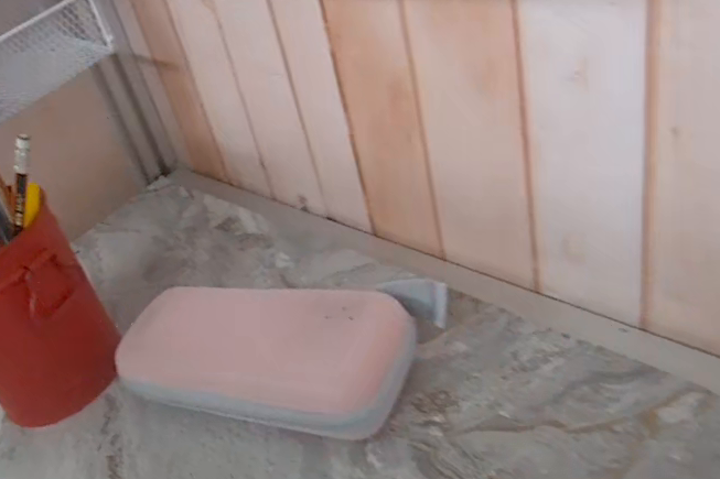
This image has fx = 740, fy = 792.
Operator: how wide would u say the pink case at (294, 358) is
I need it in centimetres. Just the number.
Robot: 7.2
